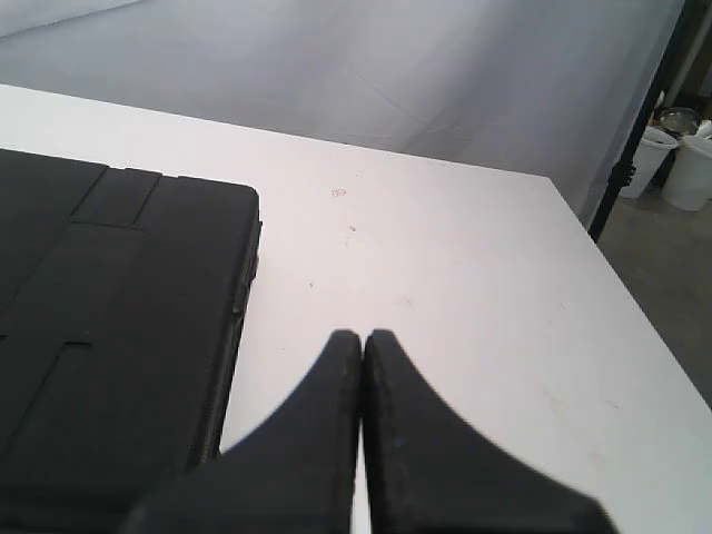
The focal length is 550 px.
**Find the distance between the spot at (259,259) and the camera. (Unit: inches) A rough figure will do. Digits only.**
18

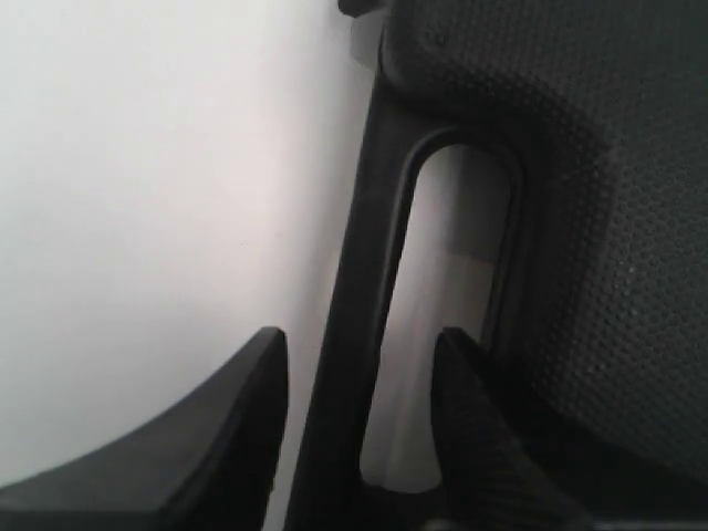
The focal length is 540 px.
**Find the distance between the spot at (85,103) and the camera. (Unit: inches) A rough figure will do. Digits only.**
7

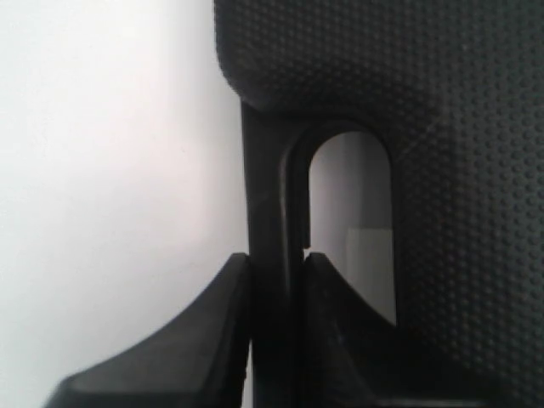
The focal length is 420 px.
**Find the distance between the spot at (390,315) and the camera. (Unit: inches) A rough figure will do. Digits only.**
5

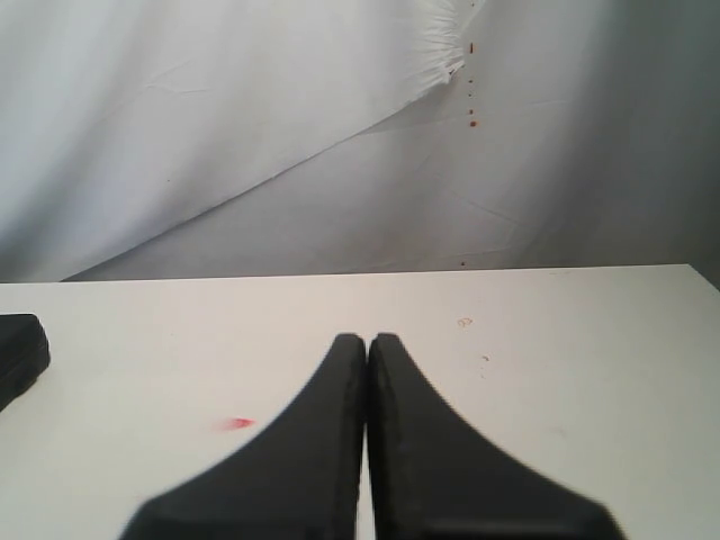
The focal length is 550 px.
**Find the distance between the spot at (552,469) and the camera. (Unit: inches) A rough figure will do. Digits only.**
15

